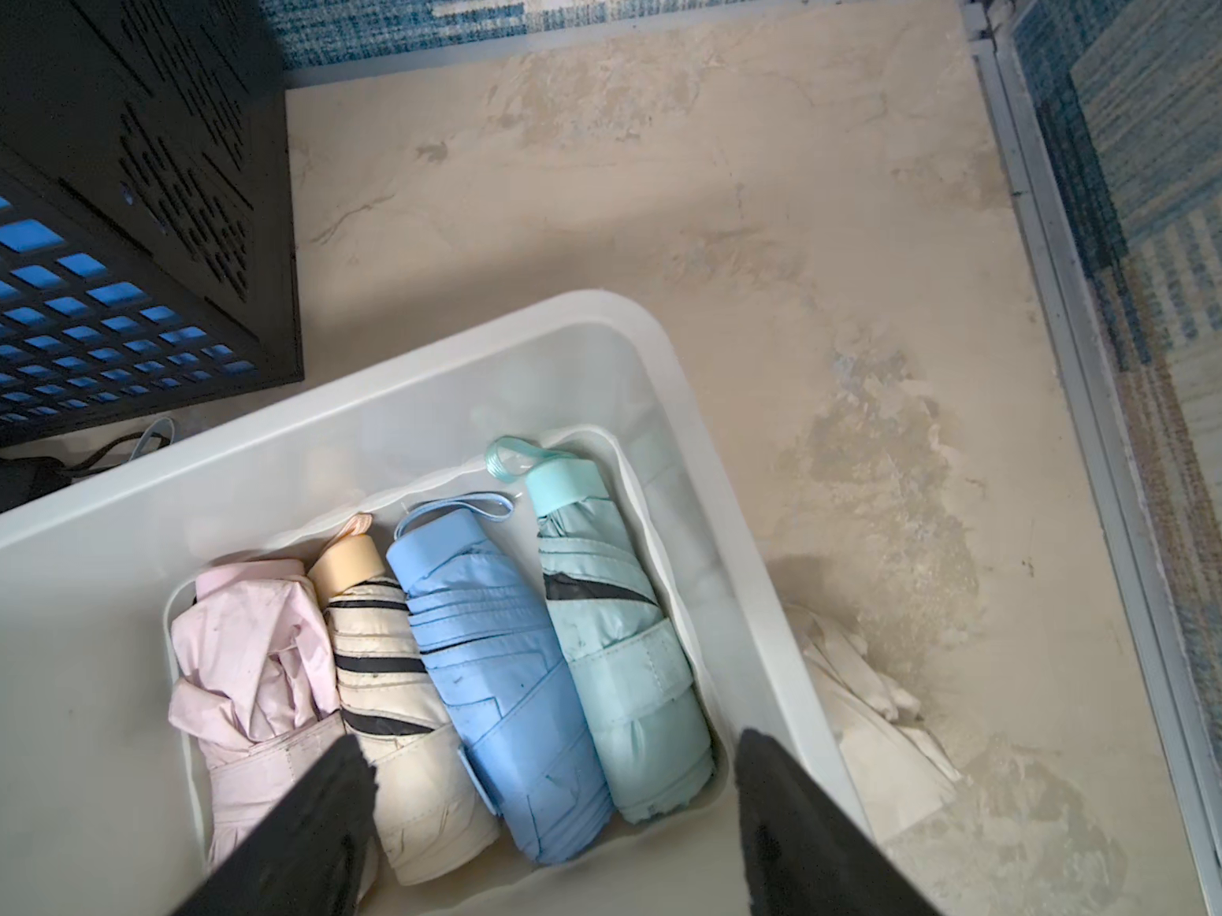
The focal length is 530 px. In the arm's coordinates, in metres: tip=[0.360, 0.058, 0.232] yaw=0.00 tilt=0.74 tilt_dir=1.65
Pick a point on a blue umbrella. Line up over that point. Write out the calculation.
Blue umbrella: pixel (480, 621)
Spot straight below the gripper: (581, 685)
Error right in the image ~ -0.050 m
Error up in the image ~ 0.027 m
Image right, in the arm's axes = (cos(yaw), sin(yaw)) = (cos(0.00), sin(0.00)) = (1.000, 0.000)
Image up, in the arm's axes = (-sin(yaw), cos(yaw)) = (0.000, 1.000)
Move = error right * image right + error up * image up = -0.050 * (1.000, 0.000) + 0.027 * (0.000, 1.000) = (-0.050, 0.027) m
Target = tip + move = (0.360, 0.058) + (-0.050, 0.027) = (0.310, 0.085) m
Length of the move = sqrt((-0.050)**2 + 0.027**2) = 0.057 m
Lined up before the move (within 0.02 m)? 0.057 >= 0.02, so no
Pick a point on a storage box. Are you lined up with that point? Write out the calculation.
Storage box: pixel (44, 812)
Spot straight below the gripper: (581, 685)
Error right in the image ~ -0.217 m
Error up in the image ~ -0.044 m
Image right, in the arm's axes = (cos(yaw), sin(yaw)) = (cos(0.00), sin(0.00)) = (1.000, 0.000)
Image up, in the arm's axes = (-sin(yaw), cos(yaw)) = (0.000, 1.000)
Move = error right * image right + error up * image up = -0.217 * (1.000, 0.000) + (-0.044) * (0.000, 1.000) = (-0.217, -0.044) m
Target = tip + move = (0.360, 0.058) + (-0.217, -0.044) = (0.143, 0.014) m
Length of the move = sqrt((-0.217)**2 + (-0.044)**2) = 0.221 m
Lined up (within 0.02 m)? 0.221 >= 0.02, so no
